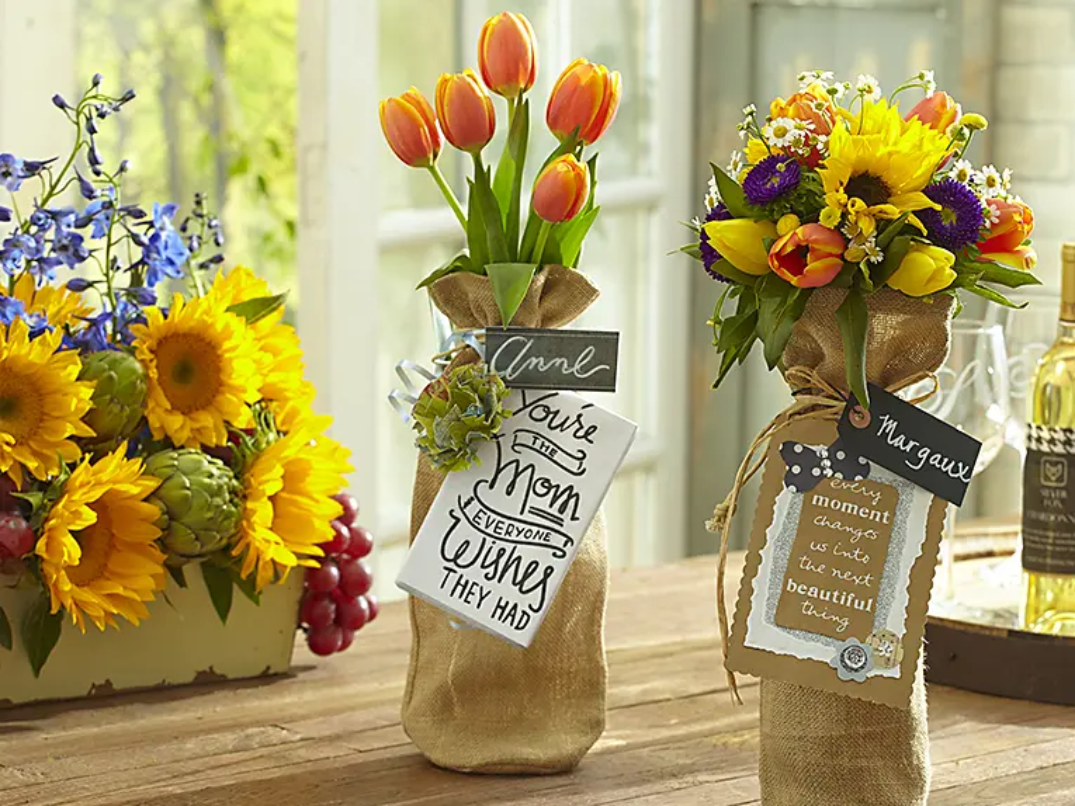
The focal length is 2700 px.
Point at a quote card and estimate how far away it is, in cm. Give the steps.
Location: (835, 570)
Edges: (835, 424), (838, 691)
Size in the image = sqrt((838 - 835)^2 + (691 - 424)^2) = 267 px
Real size ≈ 16.6 cm
Distance = focal length * real size / size in the image = 2700 * 16.6 / 267 = 167.9 cm
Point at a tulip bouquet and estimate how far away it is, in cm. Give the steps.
Location: (855, 214)
Edges: (692, 256), (1009, 172)
Size in the image = sqrt((1009 - 692)^2 + (256 - 172)^2) = 328 px
Real size ≈ 20.1 cm
Distance = focal length * real size / size in the image = 2700 * 20.1 / 328 = 165.5 cm
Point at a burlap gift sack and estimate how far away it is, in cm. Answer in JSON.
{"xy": [832, 728], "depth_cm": 167.0}
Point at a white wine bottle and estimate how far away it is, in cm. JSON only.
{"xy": [1074, 468], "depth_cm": 197.9}
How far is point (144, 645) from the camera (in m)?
2.018
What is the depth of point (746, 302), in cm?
168.6
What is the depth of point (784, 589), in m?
1.680
